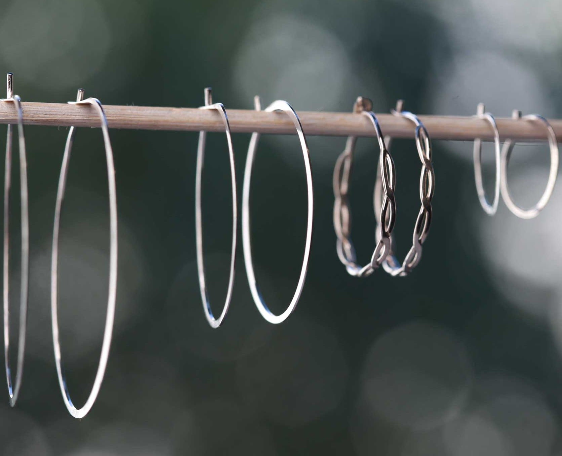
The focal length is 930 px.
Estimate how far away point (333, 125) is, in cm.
15.0
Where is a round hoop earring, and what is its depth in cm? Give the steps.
Location: (111, 264)
Edge pixels: (80, 416), (91, 100)
Size in the image = sqrt((91 - 80)**2 + (416 - 100)**2) = 316 px
Real size ~ 4.4 cm
Depth = focal length * real size / size in the image = 930 * 4.4 / 316 = 12.9 cm
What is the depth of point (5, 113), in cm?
13.6
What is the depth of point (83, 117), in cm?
13.9
